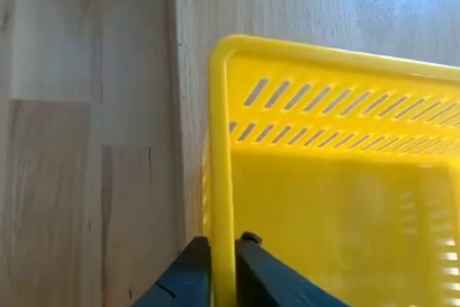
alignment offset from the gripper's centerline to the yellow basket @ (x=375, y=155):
8.0 centimetres right, then 0.9 centimetres up
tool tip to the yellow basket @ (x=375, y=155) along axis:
7.6 centimetres
